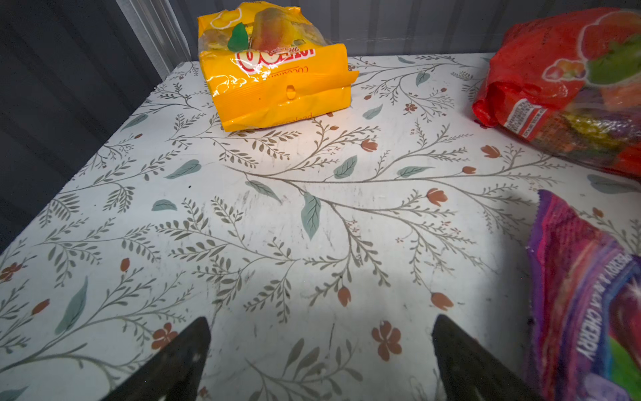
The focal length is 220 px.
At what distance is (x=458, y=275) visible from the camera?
140mm

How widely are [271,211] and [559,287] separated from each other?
0.174 metres

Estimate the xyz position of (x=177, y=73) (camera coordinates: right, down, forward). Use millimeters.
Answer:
(-208, -172, 324)

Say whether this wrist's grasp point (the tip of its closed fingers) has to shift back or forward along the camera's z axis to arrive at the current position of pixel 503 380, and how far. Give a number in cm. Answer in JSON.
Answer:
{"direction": "back", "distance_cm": 3.1}

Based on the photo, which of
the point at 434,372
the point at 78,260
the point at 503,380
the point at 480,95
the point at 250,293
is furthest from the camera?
the point at 480,95

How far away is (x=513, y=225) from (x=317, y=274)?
14.1 centimetres

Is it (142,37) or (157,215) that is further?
(142,37)

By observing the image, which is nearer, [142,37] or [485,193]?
[485,193]

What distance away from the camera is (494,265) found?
0.142m

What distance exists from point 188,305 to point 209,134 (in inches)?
6.56

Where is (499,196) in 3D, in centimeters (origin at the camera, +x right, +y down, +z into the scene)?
(13.7, -0.3, 17.2)

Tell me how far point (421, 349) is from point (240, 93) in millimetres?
212

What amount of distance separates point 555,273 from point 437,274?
0.055 meters

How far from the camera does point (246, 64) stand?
19.0cm

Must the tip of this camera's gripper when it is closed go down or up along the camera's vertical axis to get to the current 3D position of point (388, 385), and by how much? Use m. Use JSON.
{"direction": "down", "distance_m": 0.035}

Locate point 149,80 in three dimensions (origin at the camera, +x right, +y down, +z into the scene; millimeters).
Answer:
(-264, -174, 345)

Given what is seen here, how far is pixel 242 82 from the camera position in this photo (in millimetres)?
188

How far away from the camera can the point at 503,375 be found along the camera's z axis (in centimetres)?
6.4

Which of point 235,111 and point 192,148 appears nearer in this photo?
point 235,111

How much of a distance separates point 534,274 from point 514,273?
2.1cm

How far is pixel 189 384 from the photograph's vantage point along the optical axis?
82 millimetres

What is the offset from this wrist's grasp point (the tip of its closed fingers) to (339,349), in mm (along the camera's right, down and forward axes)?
(11, 25, 28)

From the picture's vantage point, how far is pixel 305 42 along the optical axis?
0.740ft

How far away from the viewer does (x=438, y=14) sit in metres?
0.315

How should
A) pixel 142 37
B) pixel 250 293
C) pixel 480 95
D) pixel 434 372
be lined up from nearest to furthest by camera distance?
pixel 434 372
pixel 250 293
pixel 480 95
pixel 142 37

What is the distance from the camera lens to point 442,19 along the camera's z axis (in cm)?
31.9

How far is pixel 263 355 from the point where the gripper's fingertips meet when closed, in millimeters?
51
